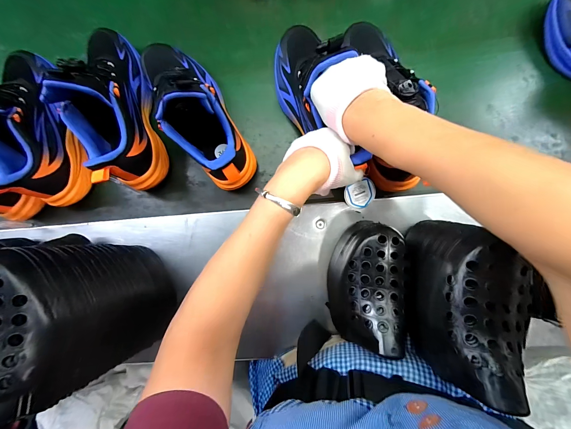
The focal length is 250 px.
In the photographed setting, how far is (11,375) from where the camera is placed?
0.20 metres

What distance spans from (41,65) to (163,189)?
0.28m

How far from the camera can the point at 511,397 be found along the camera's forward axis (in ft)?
0.63

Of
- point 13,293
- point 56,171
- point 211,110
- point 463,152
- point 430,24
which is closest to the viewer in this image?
point 463,152

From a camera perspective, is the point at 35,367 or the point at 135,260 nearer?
the point at 35,367

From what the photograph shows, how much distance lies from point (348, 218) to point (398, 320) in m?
0.16

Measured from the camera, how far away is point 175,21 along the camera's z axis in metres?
0.45

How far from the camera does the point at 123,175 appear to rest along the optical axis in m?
0.35

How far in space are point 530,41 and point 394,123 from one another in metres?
0.38

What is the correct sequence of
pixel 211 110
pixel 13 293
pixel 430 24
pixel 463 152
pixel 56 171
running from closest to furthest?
pixel 463 152, pixel 13 293, pixel 211 110, pixel 56 171, pixel 430 24

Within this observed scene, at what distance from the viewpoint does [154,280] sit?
14.21 inches

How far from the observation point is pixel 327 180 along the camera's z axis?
0.874 ft

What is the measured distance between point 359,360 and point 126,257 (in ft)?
1.07

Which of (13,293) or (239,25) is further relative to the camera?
(239,25)

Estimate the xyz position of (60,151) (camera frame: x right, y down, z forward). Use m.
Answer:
(-0.354, -0.099, 0.387)

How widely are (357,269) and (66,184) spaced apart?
1.527 feet

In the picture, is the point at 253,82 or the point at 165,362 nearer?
the point at 165,362

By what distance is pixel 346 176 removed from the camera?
0.29m

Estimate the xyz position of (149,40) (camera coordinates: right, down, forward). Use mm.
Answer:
(-240, -308, 435)

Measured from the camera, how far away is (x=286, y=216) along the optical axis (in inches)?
9.87

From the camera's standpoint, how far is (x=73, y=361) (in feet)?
0.80

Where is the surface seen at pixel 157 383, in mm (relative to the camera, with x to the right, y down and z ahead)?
(-106, 140, 204)

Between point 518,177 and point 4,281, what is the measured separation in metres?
0.42
